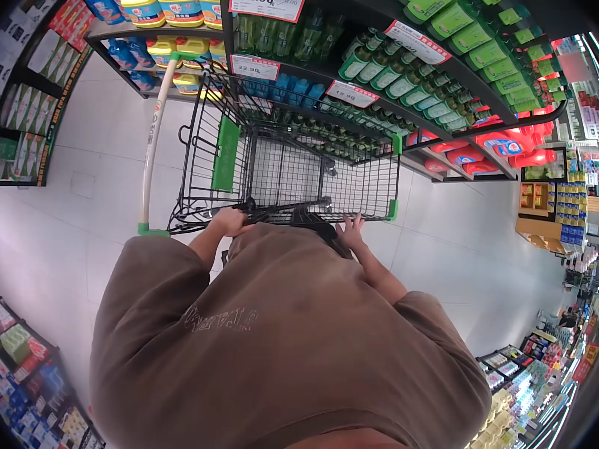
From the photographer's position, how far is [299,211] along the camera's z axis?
5.067 ft

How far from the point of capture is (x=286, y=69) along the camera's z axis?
1.853 ft

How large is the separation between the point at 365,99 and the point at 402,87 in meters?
0.121

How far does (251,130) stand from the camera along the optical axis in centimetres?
99.5

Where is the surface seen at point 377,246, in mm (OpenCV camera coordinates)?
(596, 166, 1695)

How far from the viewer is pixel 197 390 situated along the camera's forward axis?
0.133 m

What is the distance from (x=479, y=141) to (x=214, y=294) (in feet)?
3.586

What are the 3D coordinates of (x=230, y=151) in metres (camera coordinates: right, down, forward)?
(-0.252, -0.269, 0.797)

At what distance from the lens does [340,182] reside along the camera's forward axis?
147.4cm

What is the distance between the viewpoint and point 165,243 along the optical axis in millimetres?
314

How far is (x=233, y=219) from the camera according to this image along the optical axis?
2.061ft

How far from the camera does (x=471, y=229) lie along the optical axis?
65.66 inches

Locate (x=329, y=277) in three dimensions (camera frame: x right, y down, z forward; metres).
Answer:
(0.048, 0.087, 0.366)

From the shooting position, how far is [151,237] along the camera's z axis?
312mm

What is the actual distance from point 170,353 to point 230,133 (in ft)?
2.466
